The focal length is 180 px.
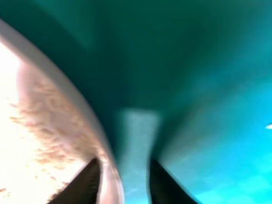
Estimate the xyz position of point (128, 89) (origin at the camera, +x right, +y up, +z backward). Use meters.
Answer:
(-0.003, 0.005, -0.071)

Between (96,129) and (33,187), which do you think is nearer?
(96,129)

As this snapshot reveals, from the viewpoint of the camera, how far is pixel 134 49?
0.063 metres

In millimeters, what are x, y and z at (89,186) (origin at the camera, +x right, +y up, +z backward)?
(-18, -32, -68)

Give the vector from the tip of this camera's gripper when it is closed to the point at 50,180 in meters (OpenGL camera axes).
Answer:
(-0.041, -0.010, -0.003)

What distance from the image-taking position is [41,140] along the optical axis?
0.081 metres

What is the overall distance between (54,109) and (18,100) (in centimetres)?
1.5

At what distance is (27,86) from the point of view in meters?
0.067

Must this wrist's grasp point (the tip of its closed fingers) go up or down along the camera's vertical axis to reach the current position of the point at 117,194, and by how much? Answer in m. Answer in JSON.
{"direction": "down", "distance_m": 0.019}

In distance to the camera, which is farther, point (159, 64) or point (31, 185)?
point (31, 185)

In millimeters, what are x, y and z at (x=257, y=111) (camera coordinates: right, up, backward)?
(47, -4, -74)

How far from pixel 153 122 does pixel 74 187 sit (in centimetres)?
3.9

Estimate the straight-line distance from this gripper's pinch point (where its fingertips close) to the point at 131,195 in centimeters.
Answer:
2.9

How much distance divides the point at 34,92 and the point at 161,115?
0.051m

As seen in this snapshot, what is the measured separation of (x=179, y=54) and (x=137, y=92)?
0.021 m

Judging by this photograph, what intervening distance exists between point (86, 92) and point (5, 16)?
0.037 m

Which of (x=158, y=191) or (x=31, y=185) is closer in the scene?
(x=158, y=191)

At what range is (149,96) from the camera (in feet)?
0.238

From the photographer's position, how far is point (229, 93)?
70 mm

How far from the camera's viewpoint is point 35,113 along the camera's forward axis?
7.3cm

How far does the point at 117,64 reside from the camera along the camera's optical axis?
6.6cm

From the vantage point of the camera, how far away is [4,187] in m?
0.103

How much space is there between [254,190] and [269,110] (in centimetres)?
5.5

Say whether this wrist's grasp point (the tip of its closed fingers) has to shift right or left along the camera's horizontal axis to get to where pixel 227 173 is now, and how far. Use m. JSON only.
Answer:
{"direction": "right", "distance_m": 0.053}

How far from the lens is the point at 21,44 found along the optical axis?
61 mm
